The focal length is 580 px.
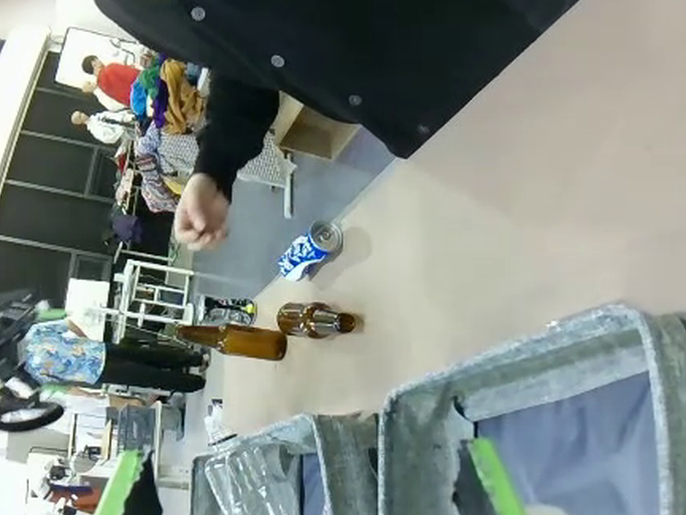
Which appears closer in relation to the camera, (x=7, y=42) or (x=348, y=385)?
(x=348, y=385)

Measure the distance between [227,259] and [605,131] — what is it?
4.428 meters

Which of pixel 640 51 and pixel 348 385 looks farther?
pixel 348 385

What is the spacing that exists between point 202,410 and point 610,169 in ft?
14.589

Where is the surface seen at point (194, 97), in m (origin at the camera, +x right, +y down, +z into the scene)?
(-0.679, -0.750, 2.532)

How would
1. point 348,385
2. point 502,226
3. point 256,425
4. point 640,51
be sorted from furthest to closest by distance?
1. point 256,425
2. point 348,385
3. point 502,226
4. point 640,51

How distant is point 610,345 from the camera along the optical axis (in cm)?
37.9

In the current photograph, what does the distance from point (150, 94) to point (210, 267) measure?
2.928 meters

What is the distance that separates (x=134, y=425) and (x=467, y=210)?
2171 millimetres

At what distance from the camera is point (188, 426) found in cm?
471.9

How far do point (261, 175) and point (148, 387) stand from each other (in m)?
2.434

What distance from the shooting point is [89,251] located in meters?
6.069

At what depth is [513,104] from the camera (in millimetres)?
555

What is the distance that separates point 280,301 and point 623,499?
0.763m

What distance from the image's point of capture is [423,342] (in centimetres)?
62.5

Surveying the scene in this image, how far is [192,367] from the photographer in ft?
15.381

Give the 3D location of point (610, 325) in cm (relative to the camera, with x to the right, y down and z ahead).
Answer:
(16.6, 4.0, 32.7)

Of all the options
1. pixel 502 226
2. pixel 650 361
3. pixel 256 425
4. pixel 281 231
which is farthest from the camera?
pixel 281 231

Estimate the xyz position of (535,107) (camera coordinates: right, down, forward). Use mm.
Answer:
(189, -147, 525)

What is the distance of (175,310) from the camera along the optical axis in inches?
221.69

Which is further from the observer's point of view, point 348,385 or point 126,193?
point 126,193

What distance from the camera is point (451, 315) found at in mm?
591

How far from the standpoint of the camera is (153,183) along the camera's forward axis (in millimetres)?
3055
